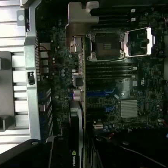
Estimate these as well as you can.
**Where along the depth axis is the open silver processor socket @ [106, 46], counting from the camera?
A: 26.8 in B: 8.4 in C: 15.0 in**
C: 15.0 in

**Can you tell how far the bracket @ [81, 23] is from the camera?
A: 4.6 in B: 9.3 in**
A: 4.6 in

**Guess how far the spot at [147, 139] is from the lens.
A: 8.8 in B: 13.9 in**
B: 13.9 in

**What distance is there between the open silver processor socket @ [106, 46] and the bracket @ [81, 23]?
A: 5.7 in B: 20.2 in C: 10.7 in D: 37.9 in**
C: 10.7 in

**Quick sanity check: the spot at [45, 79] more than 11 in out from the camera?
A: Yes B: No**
A: Yes

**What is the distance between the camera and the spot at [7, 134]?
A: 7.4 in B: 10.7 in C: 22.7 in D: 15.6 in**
D: 15.6 in

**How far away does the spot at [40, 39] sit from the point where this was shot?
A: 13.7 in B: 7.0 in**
A: 13.7 in

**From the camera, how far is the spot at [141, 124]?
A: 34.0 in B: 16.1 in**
B: 16.1 in

